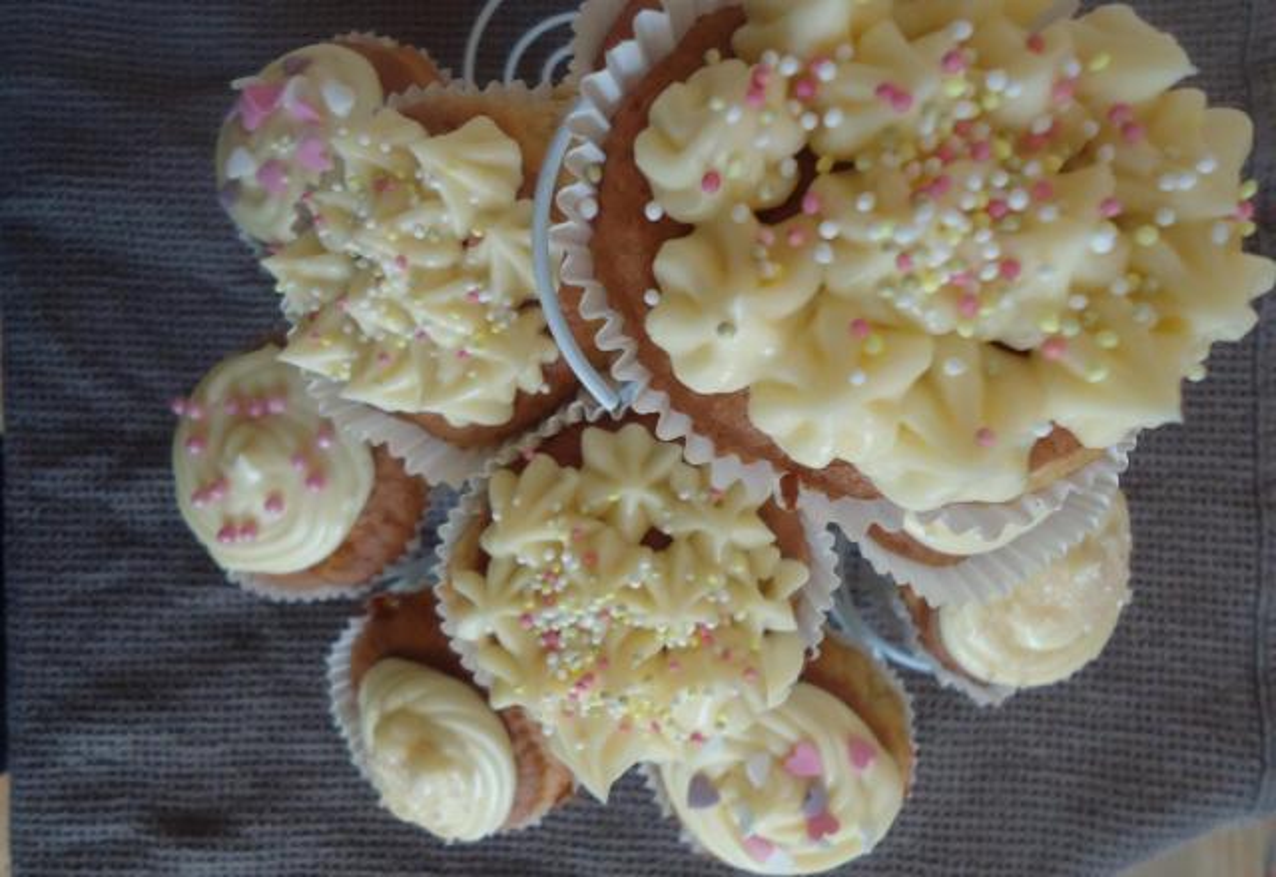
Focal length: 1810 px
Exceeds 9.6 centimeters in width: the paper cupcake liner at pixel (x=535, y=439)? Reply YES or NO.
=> NO
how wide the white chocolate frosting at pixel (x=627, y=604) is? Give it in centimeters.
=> 6.0 centimeters
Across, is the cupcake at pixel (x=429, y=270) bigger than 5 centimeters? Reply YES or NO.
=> YES
